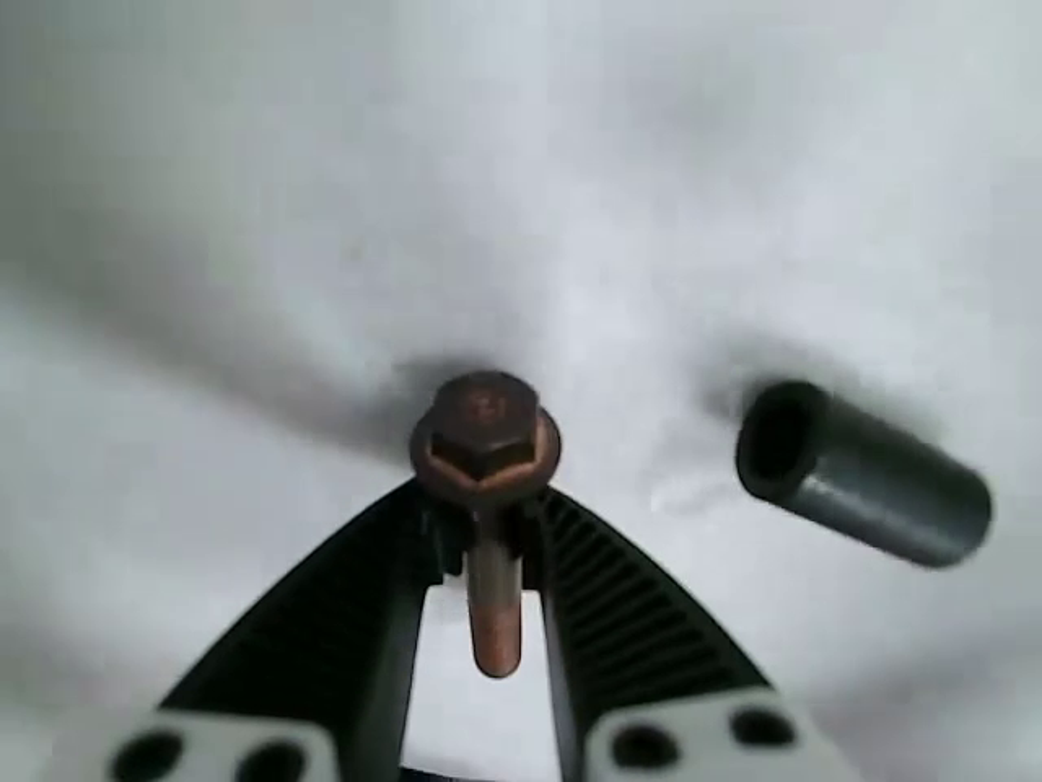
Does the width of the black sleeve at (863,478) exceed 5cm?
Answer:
Nope
